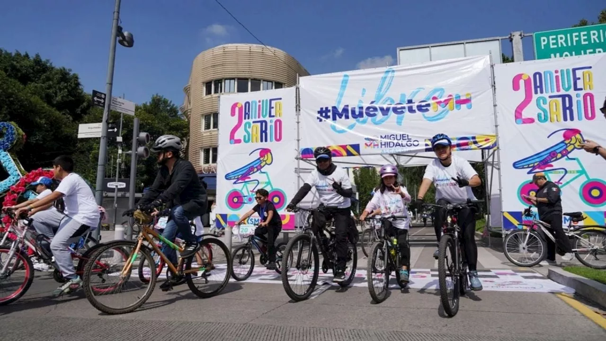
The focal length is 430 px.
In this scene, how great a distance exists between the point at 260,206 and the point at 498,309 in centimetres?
432

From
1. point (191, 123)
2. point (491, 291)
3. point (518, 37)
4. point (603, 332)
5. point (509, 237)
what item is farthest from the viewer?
point (191, 123)

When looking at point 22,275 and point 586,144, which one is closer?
point 586,144

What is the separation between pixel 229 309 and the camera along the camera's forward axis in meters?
4.40

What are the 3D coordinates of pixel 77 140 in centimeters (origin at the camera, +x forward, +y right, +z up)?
(3416, -1776, 237)

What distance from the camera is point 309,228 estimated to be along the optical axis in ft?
17.0

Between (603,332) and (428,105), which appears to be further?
(428,105)

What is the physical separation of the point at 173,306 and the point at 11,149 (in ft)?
29.6

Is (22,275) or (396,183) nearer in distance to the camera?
(22,275)

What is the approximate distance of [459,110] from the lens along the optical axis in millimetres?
11180

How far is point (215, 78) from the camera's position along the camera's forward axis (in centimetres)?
3191

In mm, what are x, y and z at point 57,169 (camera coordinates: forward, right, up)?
(5223, -2956, 9)

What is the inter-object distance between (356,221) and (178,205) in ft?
11.5

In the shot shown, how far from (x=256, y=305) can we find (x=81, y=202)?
2.37 metres

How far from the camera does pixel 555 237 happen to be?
7773 millimetres

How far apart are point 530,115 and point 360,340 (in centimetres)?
948

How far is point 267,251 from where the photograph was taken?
729 cm

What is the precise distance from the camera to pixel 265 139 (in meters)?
13.3

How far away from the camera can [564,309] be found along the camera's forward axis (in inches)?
168

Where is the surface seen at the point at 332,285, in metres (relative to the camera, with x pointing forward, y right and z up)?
(5.76, 0.39, -1.53)

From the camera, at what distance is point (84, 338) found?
3375 mm

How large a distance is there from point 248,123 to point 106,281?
965cm

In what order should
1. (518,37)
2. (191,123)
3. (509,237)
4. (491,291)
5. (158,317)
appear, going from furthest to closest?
(191,123)
(518,37)
(509,237)
(491,291)
(158,317)
